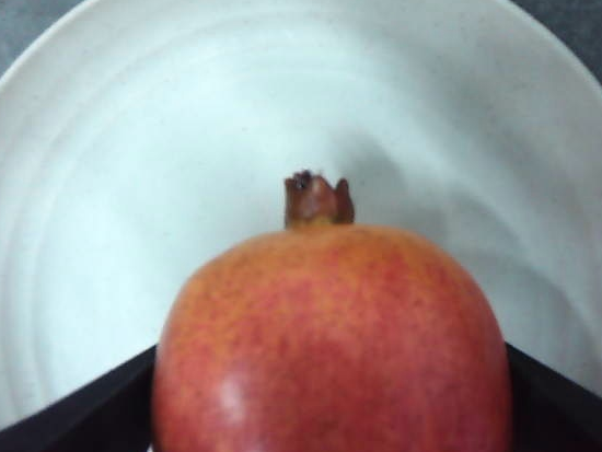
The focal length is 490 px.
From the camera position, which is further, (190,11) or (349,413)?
(190,11)

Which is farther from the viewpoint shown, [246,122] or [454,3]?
[246,122]

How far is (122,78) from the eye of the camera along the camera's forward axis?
157 millimetres

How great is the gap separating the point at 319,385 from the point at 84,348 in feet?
0.366

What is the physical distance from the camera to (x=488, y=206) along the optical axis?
0.142 m

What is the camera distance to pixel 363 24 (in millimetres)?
139

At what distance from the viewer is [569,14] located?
0.140 m

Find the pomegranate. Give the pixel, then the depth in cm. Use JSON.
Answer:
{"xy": [332, 360], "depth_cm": 7.9}

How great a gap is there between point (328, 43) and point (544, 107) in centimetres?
6.3

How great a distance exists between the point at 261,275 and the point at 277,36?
0.089m

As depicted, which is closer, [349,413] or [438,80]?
[349,413]

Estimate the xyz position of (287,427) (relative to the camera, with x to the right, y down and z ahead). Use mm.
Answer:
(-2, 31, 76)

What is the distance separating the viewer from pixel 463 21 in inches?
4.95

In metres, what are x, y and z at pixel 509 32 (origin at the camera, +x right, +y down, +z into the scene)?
(0.051, -0.048, 0.121)

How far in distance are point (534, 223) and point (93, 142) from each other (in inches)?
5.45

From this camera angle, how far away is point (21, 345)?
166mm

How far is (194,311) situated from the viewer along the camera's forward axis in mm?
92

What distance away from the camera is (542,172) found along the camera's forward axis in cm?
13.3

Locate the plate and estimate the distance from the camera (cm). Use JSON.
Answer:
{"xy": [136, 141], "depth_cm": 16.2}
